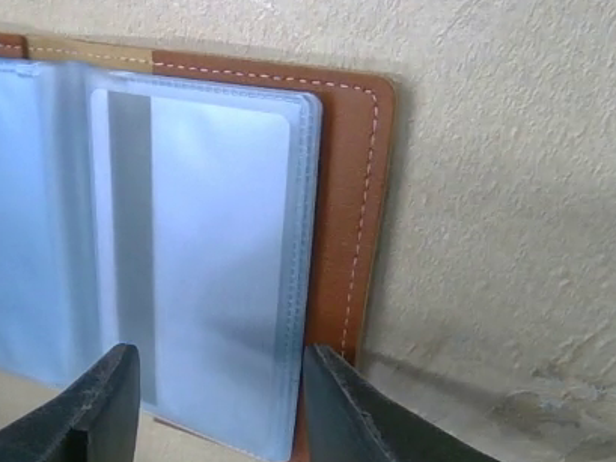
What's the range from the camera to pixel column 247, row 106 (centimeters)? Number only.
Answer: 14.4
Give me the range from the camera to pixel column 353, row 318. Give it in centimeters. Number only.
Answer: 15.1
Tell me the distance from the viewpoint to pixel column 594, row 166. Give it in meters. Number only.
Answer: 0.127
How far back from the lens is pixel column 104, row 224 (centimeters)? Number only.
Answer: 17.1
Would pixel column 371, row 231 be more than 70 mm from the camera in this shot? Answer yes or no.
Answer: yes
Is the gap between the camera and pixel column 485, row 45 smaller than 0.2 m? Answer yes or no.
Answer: yes
